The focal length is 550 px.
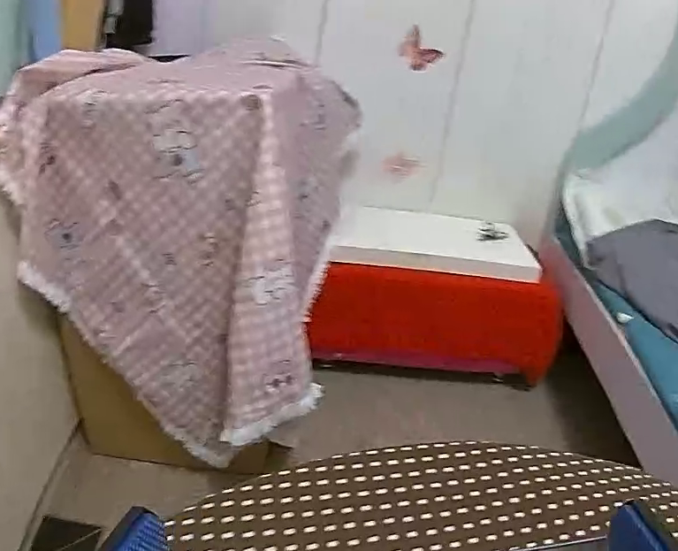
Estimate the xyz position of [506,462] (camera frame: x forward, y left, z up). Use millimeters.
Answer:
(344, -113, -126)

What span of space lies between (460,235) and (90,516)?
3.881ft

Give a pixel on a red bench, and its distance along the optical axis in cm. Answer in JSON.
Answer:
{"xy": [438, 317], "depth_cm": 139.4}

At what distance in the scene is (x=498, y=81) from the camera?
4.737 ft

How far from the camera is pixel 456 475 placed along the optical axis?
333 millimetres

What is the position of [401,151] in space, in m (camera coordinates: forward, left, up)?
(1.555, -0.176, 0.362)

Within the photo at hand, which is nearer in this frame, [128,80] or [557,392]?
[128,80]

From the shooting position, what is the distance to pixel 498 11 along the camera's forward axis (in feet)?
4.428

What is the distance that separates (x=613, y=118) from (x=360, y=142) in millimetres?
766

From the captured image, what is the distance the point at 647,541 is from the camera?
0.080 metres

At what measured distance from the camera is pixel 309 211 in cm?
121.9

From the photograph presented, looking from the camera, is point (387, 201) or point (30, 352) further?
point (387, 201)

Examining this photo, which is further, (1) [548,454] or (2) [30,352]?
(2) [30,352]

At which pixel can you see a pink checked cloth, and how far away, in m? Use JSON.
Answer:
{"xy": [182, 233], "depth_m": 0.877}

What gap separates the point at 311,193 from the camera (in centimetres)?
123.1

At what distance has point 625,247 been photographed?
1.273 m

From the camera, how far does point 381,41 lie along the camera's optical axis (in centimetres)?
140.9

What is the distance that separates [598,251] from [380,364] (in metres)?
0.689

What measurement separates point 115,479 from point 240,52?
1.050 metres
